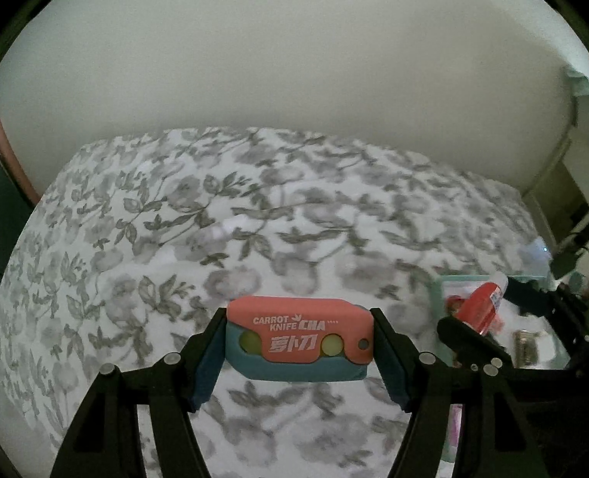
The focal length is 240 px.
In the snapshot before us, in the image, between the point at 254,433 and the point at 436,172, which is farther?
the point at 436,172

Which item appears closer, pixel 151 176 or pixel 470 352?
pixel 470 352

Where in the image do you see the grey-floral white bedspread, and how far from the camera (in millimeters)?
[182,218], 309 millimeters

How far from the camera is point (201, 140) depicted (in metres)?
0.418

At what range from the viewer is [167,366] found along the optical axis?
0.216 ft

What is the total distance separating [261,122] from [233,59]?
0.515 feet

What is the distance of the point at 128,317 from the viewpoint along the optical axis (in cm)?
22.4

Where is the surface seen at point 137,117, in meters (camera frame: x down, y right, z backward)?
(-0.314, -0.397, -0.444)

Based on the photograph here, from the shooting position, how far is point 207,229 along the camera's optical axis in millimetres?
288

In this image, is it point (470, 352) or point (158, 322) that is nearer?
point (470, 352)

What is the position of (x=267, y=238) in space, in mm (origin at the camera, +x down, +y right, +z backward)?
(-1, -33, -294)

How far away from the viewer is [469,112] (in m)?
0.348

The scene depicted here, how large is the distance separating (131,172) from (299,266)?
375 mm

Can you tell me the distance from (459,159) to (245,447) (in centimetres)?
66.2

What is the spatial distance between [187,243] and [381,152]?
0.372 m

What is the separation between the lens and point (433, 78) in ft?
1.050

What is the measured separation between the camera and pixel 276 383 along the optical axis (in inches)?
7.93

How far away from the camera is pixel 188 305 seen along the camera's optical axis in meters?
0.242
